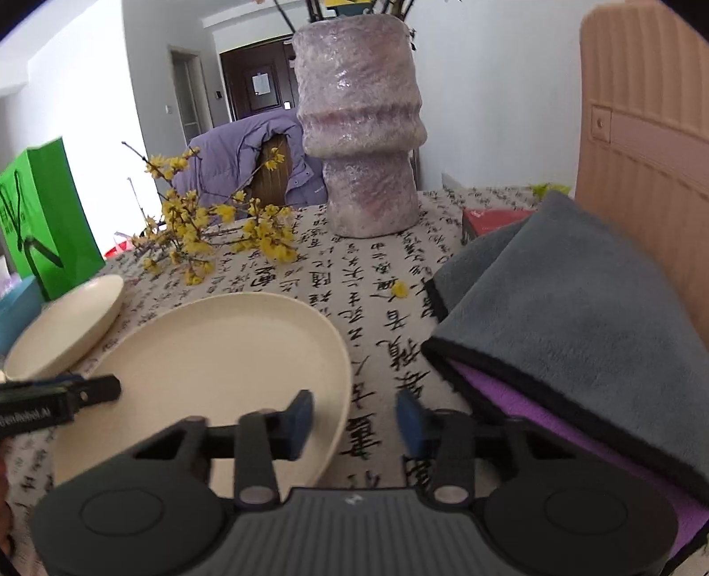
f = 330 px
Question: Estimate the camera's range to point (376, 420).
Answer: 161 millimetres

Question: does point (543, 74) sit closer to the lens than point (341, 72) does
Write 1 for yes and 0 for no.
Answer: 0

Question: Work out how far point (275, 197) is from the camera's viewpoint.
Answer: 986 millimetres

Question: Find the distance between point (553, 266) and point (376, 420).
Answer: 126 millimetres

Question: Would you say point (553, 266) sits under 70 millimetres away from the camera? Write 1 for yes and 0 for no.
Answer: 0

